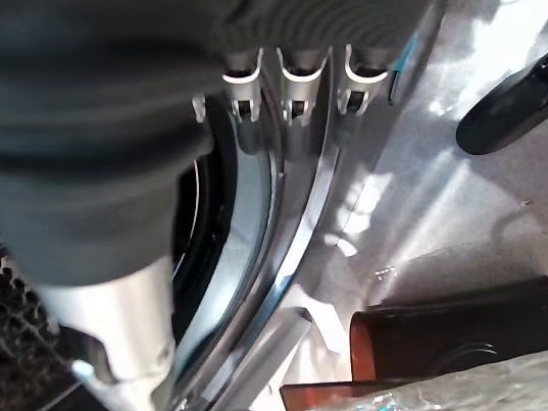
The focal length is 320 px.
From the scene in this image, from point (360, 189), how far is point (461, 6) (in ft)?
0.89

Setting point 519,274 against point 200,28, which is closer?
point 200,28

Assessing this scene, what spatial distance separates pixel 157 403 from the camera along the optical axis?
9.1 centimetres

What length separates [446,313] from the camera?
1.713 ft

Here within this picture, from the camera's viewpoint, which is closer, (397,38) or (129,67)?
(129,67)

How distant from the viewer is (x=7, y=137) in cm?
4.6

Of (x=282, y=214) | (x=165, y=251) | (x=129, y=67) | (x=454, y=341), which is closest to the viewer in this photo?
(x=129, y=67)

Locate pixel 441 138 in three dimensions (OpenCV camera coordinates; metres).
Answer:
(0.244, -0.097, 0.501)

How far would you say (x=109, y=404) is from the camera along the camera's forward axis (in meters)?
0.09

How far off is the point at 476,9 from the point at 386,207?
0.28 metres

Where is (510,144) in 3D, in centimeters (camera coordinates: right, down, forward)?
(32.1, -8.2, 46.9)

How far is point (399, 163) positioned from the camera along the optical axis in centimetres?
53.0

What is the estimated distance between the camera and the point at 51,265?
0.193 ft

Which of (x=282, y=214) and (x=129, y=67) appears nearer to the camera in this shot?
(x=129, y=67)

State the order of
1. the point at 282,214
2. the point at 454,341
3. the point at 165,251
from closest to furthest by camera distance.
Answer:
1. the point at 165,251
2. the point at 282,214
3. the point at 454,341

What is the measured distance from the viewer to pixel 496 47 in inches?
17.85

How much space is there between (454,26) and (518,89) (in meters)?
0.12

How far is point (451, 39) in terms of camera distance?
0.47 metres

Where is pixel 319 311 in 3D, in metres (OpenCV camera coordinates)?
(0.094, 0.220, 0.657)

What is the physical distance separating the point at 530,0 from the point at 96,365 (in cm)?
57.9

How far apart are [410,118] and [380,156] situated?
0.07 m

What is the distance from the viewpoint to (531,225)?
0.47m
